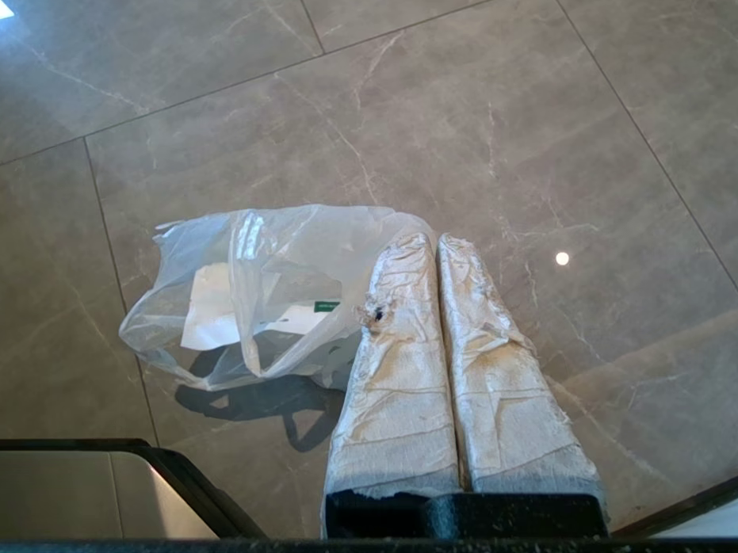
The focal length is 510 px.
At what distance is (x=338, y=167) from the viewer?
2.621 ft

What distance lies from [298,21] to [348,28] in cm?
8.8

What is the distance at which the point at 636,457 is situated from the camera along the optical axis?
65.3 centimetres

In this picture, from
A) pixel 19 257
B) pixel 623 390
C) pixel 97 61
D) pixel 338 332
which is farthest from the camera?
pixel 97 61

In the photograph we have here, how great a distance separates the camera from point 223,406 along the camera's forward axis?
69.7cm

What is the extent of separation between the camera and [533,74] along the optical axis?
0.834 m

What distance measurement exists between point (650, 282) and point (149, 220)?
2.445 feet

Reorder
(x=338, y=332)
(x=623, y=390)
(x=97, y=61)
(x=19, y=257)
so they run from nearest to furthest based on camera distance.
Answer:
(x=338, y=332), (x=623, y=390), (x=19, y=257), (x=97, y=61)

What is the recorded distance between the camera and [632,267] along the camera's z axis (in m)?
0.727

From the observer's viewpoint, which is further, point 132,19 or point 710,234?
point 132,19

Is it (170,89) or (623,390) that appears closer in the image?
(623,390)

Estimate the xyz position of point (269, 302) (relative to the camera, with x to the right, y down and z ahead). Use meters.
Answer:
(-0.095, 0.025, 0.497)

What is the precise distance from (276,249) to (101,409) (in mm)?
404

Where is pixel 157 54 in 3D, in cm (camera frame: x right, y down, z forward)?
(-36.1, -38.0, 88.6)

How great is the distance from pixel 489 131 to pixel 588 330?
34.2cm

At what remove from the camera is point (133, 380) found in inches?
28.15

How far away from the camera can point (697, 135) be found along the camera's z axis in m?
0.787

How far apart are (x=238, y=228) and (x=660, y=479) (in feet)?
1.999

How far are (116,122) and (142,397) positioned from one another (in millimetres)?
450

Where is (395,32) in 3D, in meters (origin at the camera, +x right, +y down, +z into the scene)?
(0.044, -0.416, 0.874)

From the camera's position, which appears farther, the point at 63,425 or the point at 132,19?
the point at 132,19

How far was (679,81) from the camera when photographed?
0.818 m

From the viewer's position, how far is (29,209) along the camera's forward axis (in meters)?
0.806
